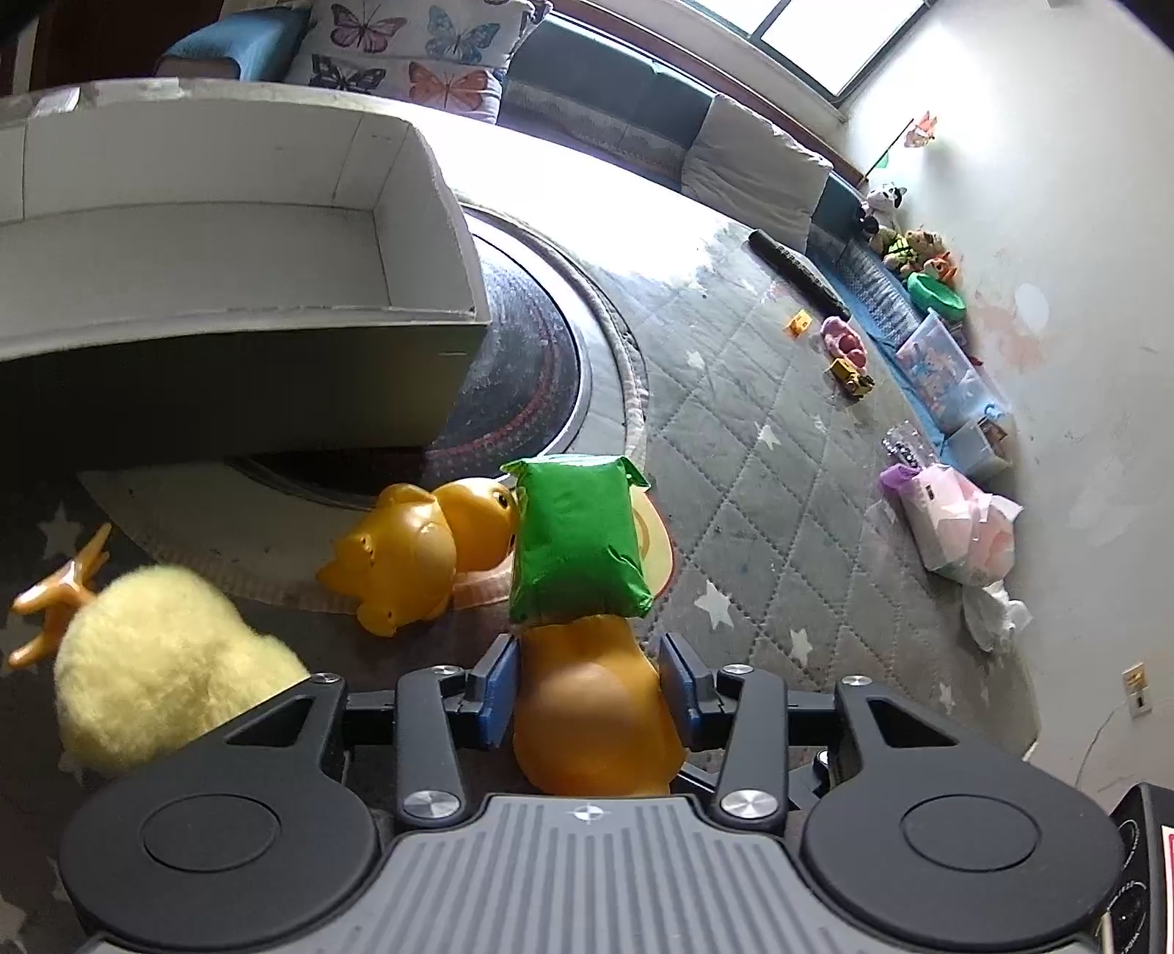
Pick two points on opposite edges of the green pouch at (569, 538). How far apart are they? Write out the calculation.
Physical size ≈ 3.8 cm
Edges: (517, 542), (637, 535)
Size in pixels = sqrt((637 - 517)^2 + (542 - 535)^2) = 120 px
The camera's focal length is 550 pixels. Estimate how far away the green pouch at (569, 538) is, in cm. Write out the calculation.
Distance = focal length * physical size / size in pixels = 550 * 3.8 / 120 = 17.4 cm
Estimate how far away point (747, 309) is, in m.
0.463
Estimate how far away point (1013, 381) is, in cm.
155.1
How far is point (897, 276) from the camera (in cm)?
187.4
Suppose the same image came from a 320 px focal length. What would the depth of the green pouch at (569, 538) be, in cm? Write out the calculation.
Distance = focal length * physical size / size in pixels = 320 * 3.8 / 120 = 10.1 cm
